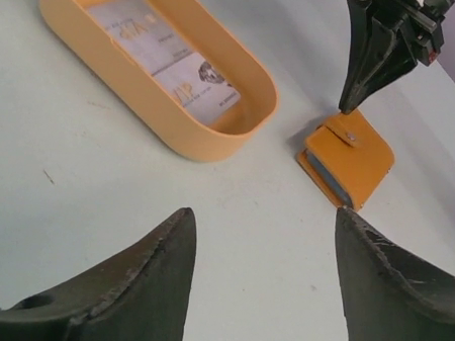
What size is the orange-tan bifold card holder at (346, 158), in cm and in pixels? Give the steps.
True span ≈ 7.6 cm
Opposite edges: (319, 126), (374, 189)
Span in pixels = √((374 - 319)² + (189 - 126)²) = 84 px
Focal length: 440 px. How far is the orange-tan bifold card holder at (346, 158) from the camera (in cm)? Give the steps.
Depth = focal length × true span / span in pixels = 440 × 7.6 / 84 = 39.8 cm
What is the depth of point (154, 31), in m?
0.352
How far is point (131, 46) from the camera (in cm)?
33.2
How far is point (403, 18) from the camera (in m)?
0.321
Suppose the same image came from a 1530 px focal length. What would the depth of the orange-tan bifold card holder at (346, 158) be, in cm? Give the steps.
Depth = focal length × true span / span in pixels = 1530 × 7.6 / 84 = 138.4 cm
